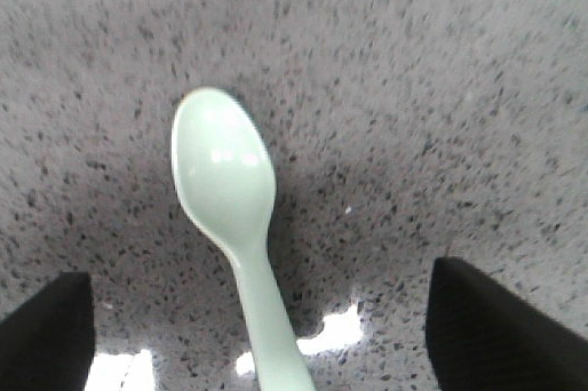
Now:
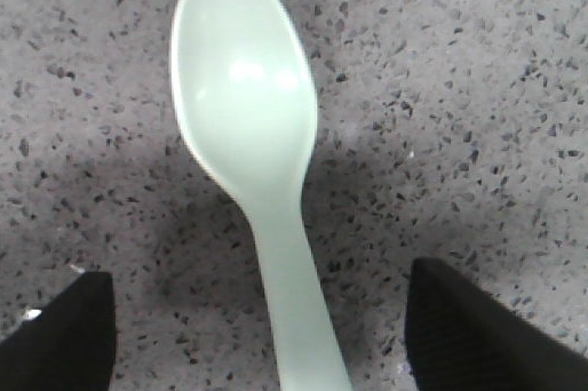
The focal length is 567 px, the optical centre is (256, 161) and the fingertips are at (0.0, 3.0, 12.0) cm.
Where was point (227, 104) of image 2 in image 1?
[211, 180]
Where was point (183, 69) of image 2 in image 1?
[180, 158]
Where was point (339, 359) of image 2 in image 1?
[303, 365]
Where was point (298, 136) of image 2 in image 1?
[262, 201]
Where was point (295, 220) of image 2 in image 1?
[263, 259]
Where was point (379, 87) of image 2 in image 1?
[320, 163]
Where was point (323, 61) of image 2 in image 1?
[278, 147]
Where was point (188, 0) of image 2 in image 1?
[182, 113]
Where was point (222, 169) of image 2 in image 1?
[210, 227]
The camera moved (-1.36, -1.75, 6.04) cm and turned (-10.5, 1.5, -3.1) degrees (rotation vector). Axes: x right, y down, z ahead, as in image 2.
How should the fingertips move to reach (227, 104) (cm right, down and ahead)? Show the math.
Same point in image 1: (211, 180)
Lens distortion: small
With the camera's turn undone = (211, 180) rotated by (10.5, -1.5, 3.1) degrees = (197, 72)
Parallax in y = 72 - 104 = -32 px
Pixels from centre = 72 - 161 = -89 px
Depth = (focal length × move down - pixels from centre × move ahead) / parallax = (567 × (-1.75) - (-89) × 6.04) / (-32) = (-992.25 - (-537.56)) / (-32) = -454.69 / (-32) = 14.2 cm
Right of the camera = (x - centre x) × depth / focal length = (227 - 256) × 14.2 / 567 = -0.7 cm
Down from the camera = (y - centre y) × depth / focal length = (104 - 161) × 14.2 / 567 = -1.4 cm
Offset = (right, down, depth) - fingertips = (-0.7, -1.4, 14.2) - (0.0, 3.0, 12.0) = (-0.7, -4.4, 2.2) cm
Would the fingertips close on that exact spot? no
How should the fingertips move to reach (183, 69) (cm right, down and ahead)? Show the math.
Same point in image 1: (180, 158)
Lens distortion: small
With the camera's turn undone = (180, 158) rotated by (10.5, -1.5, 3.1) degrees = (166, 48)
Parallax in y = 48 - 69 = -21 px
Pixels from centre = 48 - 161 = -113 px
Depth = (focal length × move down - pixels from centre × move ahead) / parallax = (567 × (-1.75) - (-113) × 6.04) / (-21) = (-992.25 - (-682.52)) / (-21) = -309.73 / (-21) = 14.7 cm
Right of the camera = (x - centre x) × depth / focal length = (183 - 256) × 14.7 / 567 = -1.9 cm
Down from the camera = (y - centre y) × depth / focal length = (69 - 161) × 14.7 / 567 = -2.4 cm
Offset = (right, down, depth) - fingertips = (-1.9, -2.4, 14.7) - (0.0, 3.0, 12.0) = (-1.9, -5.4, 2.7) cm
Would the fingertips close on that exact spot? no
